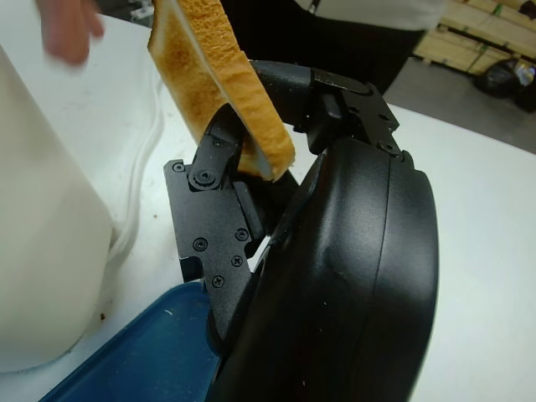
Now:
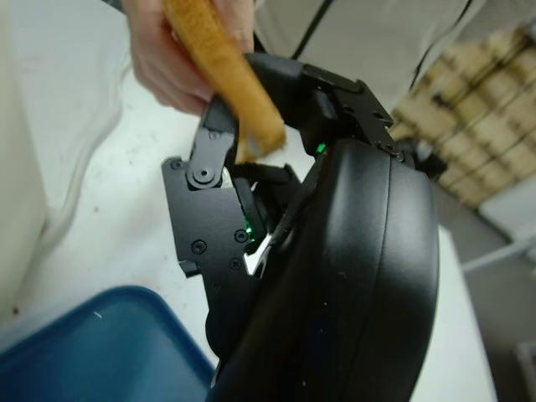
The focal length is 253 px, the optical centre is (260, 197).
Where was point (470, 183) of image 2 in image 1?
out of view
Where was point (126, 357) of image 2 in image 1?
[198, 349]
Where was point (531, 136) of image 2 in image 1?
out of view
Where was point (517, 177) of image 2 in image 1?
out of view
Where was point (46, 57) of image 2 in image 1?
[93, 89]
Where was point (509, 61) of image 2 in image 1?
out of view
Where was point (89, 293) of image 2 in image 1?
[159, 293]
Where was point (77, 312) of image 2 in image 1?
[150, 312]
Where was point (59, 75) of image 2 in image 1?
[106, 103]
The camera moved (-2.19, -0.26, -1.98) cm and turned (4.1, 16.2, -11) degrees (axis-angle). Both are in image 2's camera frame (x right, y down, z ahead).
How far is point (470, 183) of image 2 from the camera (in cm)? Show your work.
In image 1: out of view, so can't triangulate
Estimated depth ≈ 322.3 cm
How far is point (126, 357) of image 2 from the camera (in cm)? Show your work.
In image 1: (198, 349)
Lens distortion: small
With the camera's turn undone = (198, 349) rotated by (-4.1, -16.2, 11) degrees = (71, 374)
Disparity in x = 71 - 126 = -55 px
Pixels from centre = 71 - 260 = -189 px
Depth = (focal length * move right - pixels from centre * move ahead) / disparity = (253 * (-2.19) - (-189) * (-1.98)) / (-55) = (-554.07 - 374.22) / (-55) = -928.29 / (-55) = 16.9 cm
